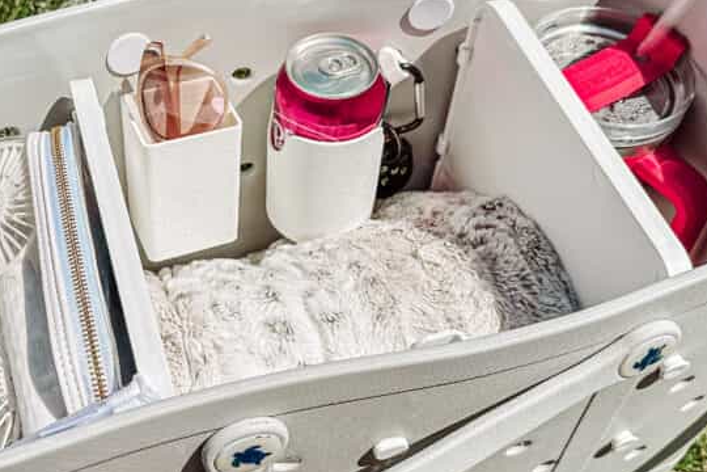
Edge to edge, the soda can @ [326, 138] spans 6.6 cm.
The actual distance between the soda can @ [326, 138] and the sunglasses @ [180, 92] is close to 8.8 cm.
Relative to the camera, the faux fur blanket @ [360, 289] sits at a depth of 91.1 cm.
The estimate for the length of the soda can @ [326, 138] is 11.8 cm.
